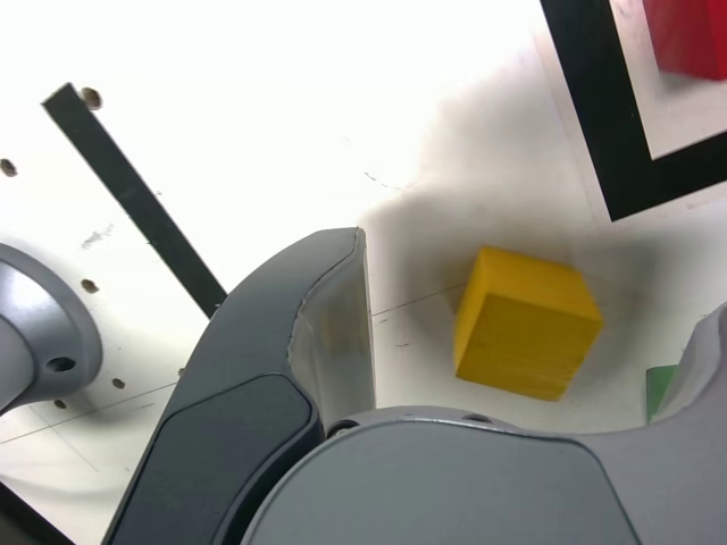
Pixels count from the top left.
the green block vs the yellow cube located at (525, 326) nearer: The yellow cube
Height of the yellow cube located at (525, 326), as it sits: 1.6 in
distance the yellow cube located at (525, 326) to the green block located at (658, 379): 3.8 in
